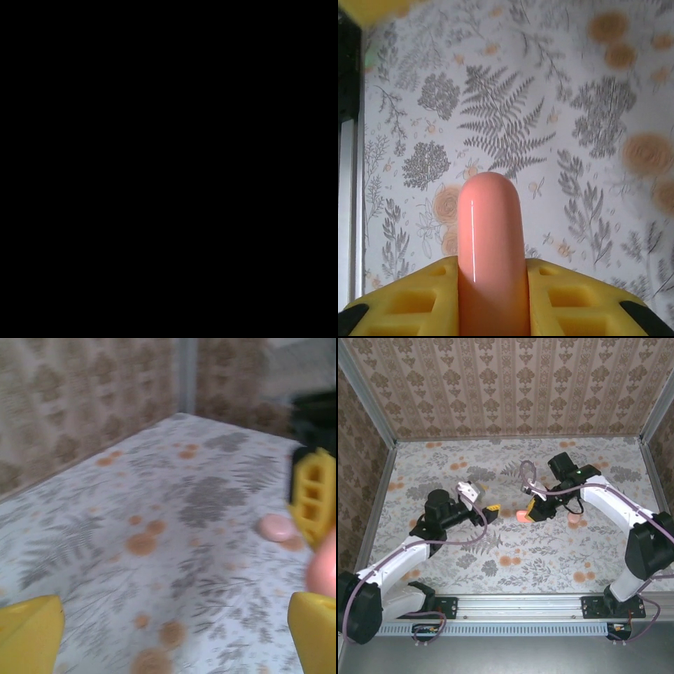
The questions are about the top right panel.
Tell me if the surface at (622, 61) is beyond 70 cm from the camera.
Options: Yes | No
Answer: No
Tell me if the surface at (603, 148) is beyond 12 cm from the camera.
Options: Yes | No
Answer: Yes
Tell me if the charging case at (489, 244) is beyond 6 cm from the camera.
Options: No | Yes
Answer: Yes
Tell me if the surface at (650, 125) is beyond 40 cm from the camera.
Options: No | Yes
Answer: No
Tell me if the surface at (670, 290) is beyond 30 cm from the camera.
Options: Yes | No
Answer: No
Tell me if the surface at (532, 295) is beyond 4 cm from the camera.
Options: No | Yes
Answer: Yes
